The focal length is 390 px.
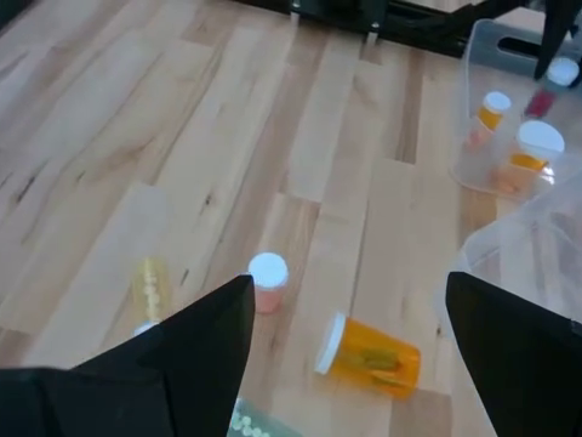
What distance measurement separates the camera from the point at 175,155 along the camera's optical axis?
1.296 ft

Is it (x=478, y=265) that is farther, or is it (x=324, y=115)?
(x=324, y=115)

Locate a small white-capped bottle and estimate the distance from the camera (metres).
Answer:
[269, 278], 0.267 metres

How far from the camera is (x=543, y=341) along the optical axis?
2.55 inches

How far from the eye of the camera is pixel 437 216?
385 mm

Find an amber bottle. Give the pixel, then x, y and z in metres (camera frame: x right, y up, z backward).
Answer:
[372,356], at (0.057, -0.096, -0.270)

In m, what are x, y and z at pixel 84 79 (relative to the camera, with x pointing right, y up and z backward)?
(-0.225, 0.151, -0.440)

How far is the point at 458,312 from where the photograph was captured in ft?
0.316

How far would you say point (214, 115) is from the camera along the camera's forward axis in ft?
1.407

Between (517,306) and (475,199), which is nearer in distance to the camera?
(517,306)

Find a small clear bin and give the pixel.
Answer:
(473,73)

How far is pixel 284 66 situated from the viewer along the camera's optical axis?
0.486 meters

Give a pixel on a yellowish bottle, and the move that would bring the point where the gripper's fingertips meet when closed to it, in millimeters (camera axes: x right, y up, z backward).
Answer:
[148,289], offset (-127, -35, -203)

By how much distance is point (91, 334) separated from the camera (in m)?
0.298

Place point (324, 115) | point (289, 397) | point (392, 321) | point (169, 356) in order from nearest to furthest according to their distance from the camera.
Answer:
point (169, 356) → point (289, 397) → point (392, 321) → point (324, 115)

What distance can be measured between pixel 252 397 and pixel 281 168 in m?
0.215

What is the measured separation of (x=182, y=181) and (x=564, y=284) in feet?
1.232

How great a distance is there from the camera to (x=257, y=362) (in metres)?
0.297

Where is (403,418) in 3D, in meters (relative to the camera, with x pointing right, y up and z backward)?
(0.083, -0.148, -0.284)

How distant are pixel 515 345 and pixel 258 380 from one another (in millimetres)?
247

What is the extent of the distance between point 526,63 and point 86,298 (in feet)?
1.903
